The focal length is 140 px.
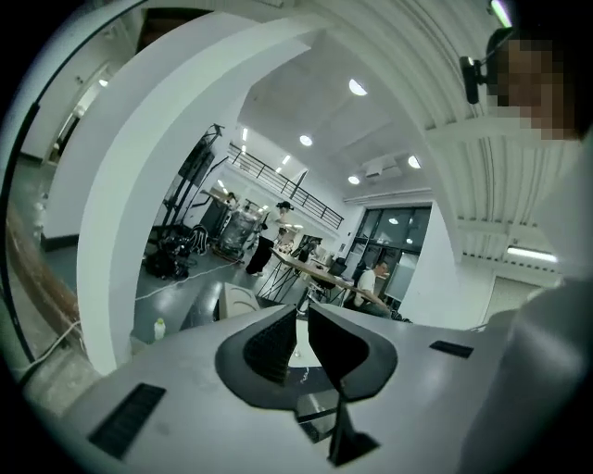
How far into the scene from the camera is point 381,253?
5.231m

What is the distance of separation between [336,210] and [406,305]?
18.151 feet

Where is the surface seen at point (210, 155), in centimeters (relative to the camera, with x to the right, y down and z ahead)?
(-127.5, -116.5, 166.0)

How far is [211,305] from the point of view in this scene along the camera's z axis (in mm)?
400

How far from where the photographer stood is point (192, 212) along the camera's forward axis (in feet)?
7.768

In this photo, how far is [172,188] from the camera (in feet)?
4.446

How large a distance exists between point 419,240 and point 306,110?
6234mm

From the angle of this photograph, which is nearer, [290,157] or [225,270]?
[225,270]

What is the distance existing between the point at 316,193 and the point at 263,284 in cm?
578.5

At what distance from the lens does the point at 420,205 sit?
14.170 ft

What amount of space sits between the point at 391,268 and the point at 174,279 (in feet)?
19.301

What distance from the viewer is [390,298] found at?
13.244ft

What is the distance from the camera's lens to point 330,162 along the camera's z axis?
6.158 m

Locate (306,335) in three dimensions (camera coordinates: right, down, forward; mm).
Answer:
(30, 413, 501)

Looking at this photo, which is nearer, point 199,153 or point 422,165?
point 199,153

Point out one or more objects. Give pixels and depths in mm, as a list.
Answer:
- box (233, 301): 383 mm

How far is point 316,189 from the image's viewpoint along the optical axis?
23.302ft

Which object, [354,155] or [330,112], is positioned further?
[354,155]
